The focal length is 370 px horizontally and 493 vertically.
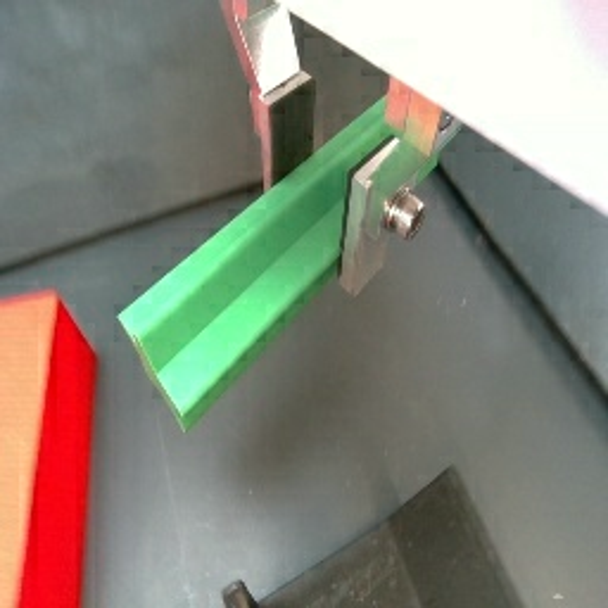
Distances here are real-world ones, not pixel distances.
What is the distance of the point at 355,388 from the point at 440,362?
0.06m

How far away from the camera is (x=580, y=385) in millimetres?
231

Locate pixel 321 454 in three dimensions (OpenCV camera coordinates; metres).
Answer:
(0.014, 0.063, 0.209)

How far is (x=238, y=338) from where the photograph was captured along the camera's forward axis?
12.1 cm

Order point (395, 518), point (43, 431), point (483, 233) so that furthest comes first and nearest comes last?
point (483, 233)
point (395, 518)
point (43, 431)

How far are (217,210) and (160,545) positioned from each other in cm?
18.0

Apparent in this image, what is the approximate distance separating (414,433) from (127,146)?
9.51 inches

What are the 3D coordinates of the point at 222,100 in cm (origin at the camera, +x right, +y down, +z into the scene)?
(-5.6, -11.6, 27.8)

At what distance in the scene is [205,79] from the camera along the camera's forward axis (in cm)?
27.2

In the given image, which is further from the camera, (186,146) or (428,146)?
(186,146)

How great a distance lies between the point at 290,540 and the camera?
0.622 ft

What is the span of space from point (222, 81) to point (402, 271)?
170 millimetres

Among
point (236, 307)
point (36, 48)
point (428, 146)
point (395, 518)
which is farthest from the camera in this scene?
point (36, 48)

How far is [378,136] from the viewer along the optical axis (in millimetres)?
163

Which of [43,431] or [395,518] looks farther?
[395,518]

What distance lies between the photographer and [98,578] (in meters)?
0.18

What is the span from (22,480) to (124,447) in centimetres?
6.0

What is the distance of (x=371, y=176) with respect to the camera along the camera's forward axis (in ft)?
0.38

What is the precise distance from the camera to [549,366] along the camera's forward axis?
0.777 ft

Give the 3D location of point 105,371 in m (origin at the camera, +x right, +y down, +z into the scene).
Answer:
(-0.118, 0.030, 0.229)

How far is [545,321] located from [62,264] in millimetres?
338

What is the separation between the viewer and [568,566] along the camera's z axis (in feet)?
0.61

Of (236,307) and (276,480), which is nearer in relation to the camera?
(236,307)
